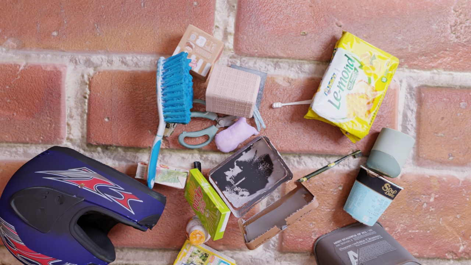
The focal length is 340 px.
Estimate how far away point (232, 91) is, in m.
0.740
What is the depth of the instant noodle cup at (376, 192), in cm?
83.2
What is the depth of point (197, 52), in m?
0.784
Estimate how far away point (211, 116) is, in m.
0.837
